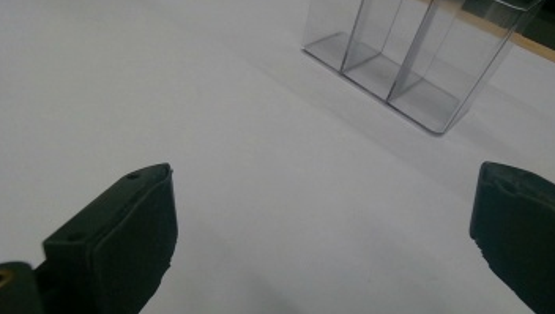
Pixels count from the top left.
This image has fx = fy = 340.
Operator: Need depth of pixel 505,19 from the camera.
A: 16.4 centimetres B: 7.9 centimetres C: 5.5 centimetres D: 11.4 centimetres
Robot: A
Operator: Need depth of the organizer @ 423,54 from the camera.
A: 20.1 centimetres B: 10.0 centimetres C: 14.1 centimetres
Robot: A
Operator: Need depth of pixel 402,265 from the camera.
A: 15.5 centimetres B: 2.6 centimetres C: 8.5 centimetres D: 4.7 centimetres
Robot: A
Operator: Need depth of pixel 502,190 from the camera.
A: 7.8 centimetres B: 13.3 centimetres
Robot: A
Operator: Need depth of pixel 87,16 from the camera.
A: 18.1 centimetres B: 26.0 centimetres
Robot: B
